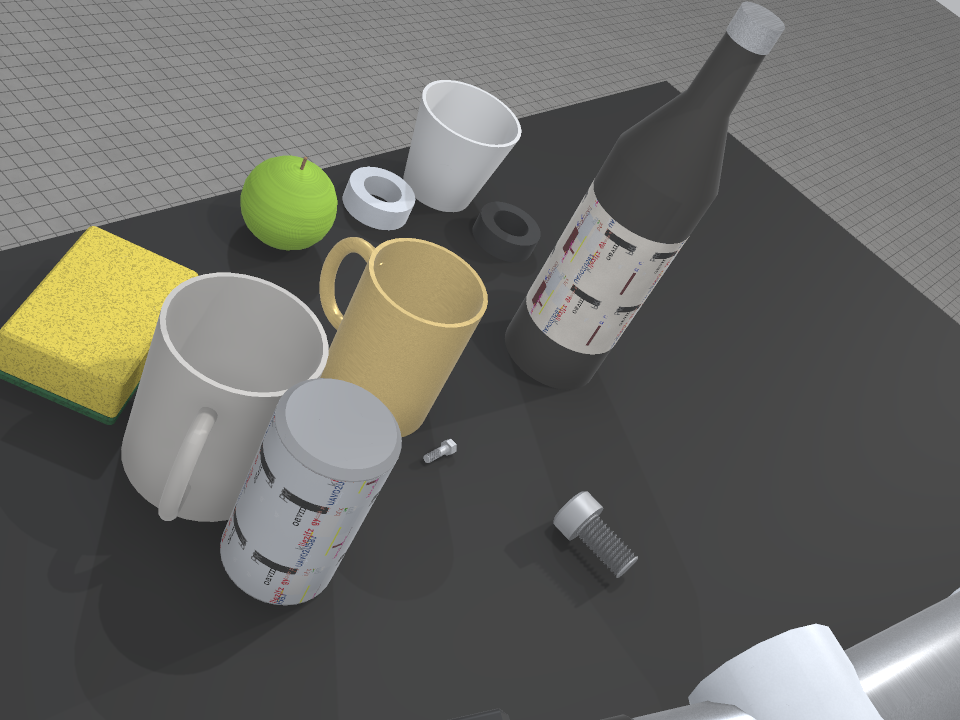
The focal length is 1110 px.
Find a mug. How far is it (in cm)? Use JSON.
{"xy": [178, 399], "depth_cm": 56.6}
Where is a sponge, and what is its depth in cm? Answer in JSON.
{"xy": [90, 325], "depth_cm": 64.1}
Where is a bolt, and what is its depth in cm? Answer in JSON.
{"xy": [440, 451], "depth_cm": 72.8}
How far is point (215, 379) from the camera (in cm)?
66.9
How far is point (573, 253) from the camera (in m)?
0.77
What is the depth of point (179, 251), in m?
0.77
